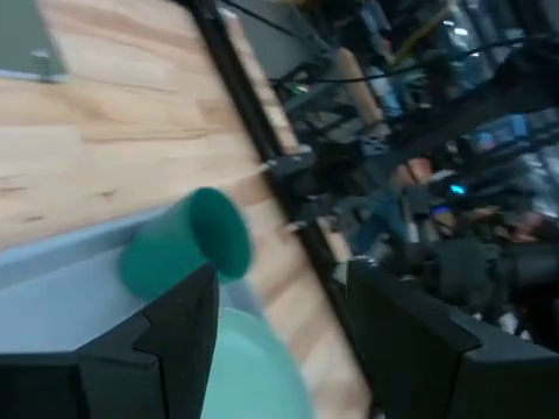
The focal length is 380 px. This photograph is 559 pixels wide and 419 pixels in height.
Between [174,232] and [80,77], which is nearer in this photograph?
[174,232]

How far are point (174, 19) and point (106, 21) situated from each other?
0.163m

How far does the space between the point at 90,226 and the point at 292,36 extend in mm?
3873

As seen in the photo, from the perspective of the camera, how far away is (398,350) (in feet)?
0.257

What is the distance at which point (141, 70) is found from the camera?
1.527ft

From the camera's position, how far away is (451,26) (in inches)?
156.33

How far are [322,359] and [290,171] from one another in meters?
0.305

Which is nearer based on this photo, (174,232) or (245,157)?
(174,232)

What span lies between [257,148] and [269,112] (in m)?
0.144

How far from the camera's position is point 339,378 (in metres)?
0.573

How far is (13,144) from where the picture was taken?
0.943ft

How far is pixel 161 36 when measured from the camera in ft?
1.755

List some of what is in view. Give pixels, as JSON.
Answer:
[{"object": "cup", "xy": [191, 238]}]

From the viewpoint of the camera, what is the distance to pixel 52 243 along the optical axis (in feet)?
0.857

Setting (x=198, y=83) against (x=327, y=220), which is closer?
(x=198, y=83)

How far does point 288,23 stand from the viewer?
12.103ft

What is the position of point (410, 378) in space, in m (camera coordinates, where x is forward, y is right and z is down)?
(0.074, 0.025, 0.033)

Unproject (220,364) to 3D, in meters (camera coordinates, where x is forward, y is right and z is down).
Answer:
(0.372, -0.060, 0.156)
